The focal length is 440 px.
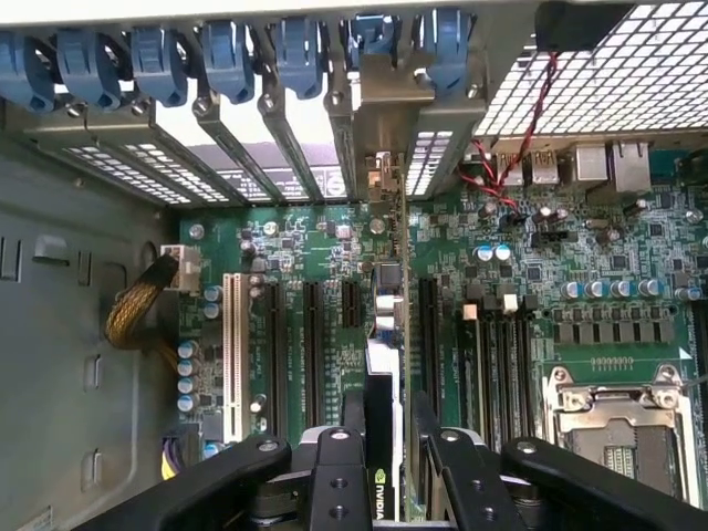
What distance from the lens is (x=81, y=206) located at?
171mm

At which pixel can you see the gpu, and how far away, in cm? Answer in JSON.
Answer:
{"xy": [382, 444], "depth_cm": 14.6}

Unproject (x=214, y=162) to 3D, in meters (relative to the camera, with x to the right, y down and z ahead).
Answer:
(-0.056, -0.043, 0.173)

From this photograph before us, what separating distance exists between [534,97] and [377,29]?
8.1 cm

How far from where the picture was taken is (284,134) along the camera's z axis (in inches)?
5.77

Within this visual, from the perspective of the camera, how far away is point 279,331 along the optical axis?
0.23m

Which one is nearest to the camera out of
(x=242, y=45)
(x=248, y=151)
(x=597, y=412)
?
(x=242, y=45)

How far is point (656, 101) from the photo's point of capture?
0.555 feet

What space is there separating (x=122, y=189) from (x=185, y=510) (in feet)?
0.52

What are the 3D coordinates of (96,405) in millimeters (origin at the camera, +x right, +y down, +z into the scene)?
(-106, 55, 177)

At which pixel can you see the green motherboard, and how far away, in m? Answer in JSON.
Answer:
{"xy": [520, 321], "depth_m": 0.224}

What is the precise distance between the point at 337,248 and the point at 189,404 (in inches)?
4.37

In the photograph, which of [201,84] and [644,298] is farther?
[644,298]

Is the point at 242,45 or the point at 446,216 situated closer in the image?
the point at 242,45

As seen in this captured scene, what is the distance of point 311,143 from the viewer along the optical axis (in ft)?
0.52

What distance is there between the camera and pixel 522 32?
0.12 m

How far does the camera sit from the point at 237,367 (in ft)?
0.72

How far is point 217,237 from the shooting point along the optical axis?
0.24 meters

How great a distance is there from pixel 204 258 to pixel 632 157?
8.72 inches
